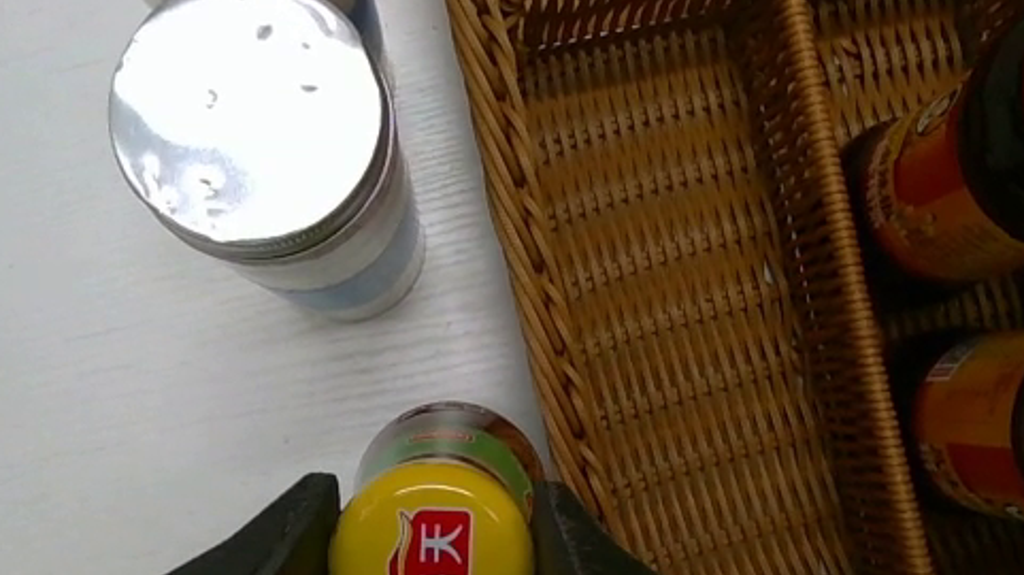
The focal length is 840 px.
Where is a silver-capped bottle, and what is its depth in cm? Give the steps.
Location: (252, 113)
Edge pixels: (130, 184), (394, 125)
Apparent span = sqrt((394 - 130)^2 + (184 - 125)^2) = 271 px
Real span: about 5.5 cm
Distance = focal length * real span / apparent span = 840 * 5.5 / 271 = 17.0 cm
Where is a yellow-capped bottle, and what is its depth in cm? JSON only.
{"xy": [431, 550], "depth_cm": 12.9}
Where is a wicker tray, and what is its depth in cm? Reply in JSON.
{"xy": [678, 50], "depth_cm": 31.2}
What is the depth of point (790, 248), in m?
0.302
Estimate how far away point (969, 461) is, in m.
0.235
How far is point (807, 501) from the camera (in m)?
0.310
